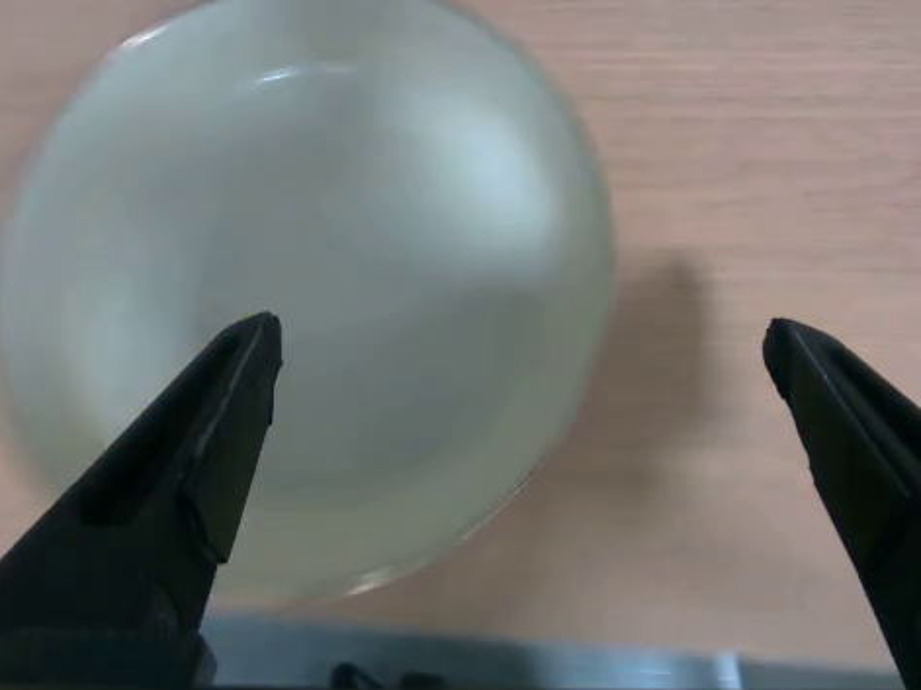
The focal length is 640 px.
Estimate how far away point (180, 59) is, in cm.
17.9
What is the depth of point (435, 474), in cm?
17.2
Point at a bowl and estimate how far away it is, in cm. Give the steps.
Position in the image: (315, 163)
Edge pixels: (51, 130), (563, 431)
Apparent size = sqrt((563 - 51)^2 + (431 - 130)^2) = 594 px
True size: about 16.2 cm
Distance from the camera = focal length * true size / apparent size = 640 * 16.2 / 594 = 17.5 cm
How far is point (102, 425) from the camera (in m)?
0.17
